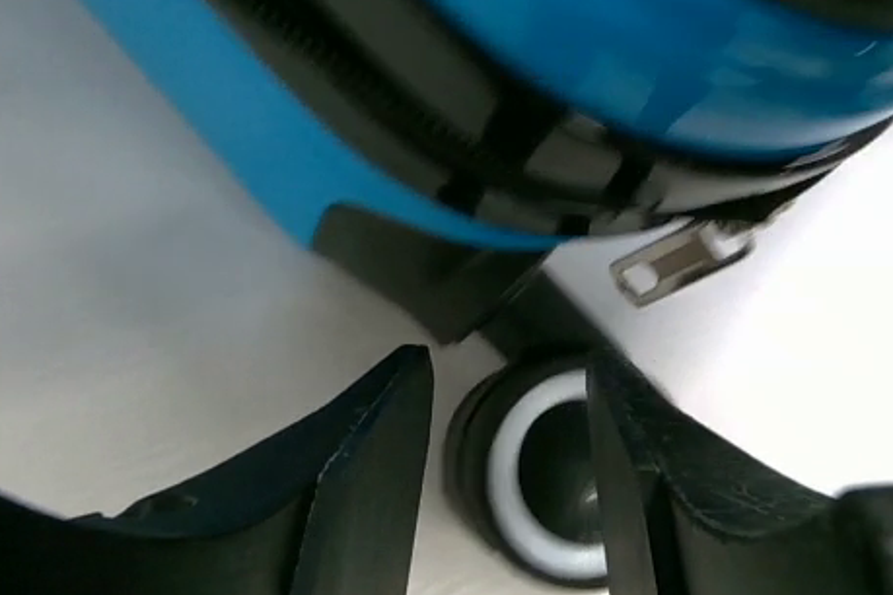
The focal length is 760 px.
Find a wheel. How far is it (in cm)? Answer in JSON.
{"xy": [520, 481], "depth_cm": 19.1}
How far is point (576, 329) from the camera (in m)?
0.21
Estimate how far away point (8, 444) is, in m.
0.17
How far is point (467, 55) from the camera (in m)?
0.10
